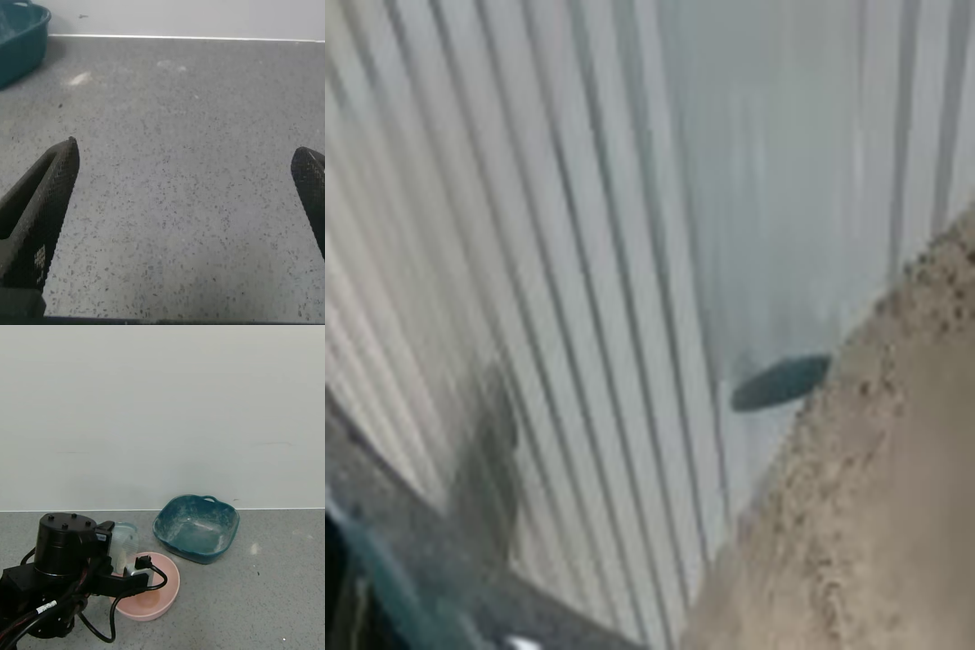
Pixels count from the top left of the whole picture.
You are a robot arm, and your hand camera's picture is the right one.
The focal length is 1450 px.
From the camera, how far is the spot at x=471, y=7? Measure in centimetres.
11.1 centimetres

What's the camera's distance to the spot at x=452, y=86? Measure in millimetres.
111 millimetres

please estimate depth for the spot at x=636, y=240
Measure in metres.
0.134 metres

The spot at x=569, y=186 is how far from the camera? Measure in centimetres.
12.5 centimetres

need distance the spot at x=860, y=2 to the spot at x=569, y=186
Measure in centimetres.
3.1 centimetres

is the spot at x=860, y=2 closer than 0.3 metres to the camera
Yes

